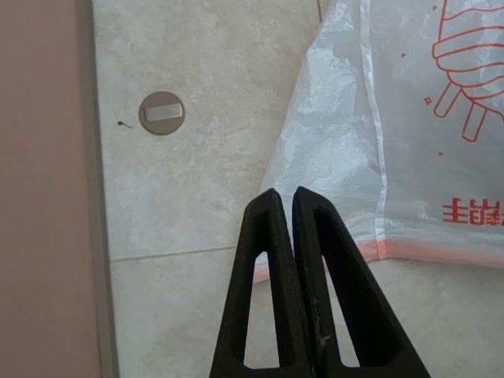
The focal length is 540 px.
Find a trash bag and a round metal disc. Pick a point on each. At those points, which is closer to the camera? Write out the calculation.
Trash bag: pixel (416, 136), depth ≈ 57.3 cm
Round metal disc: pixel (162, 111), depth ≈ 69.7 cm
Comparison: 57.3 < 69.7
Answer: trash bag
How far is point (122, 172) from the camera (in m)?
0.68
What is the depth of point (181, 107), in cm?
69.9
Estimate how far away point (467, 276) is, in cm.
64.9
